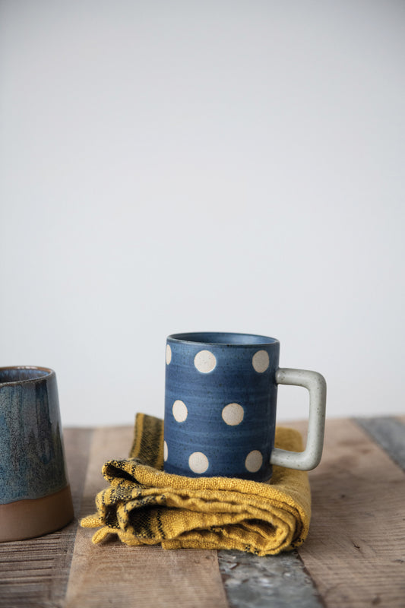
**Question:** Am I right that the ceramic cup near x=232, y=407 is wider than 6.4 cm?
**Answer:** Yes

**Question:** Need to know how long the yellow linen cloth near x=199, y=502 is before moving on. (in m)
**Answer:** 0.142 m

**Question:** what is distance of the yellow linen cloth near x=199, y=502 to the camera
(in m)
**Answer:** 0.559 m

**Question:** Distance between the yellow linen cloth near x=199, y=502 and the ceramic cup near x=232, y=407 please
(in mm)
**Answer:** 72 mm

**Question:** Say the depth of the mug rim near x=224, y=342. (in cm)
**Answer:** 66.7 cm

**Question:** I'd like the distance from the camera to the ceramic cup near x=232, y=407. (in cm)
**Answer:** 59.3 cm

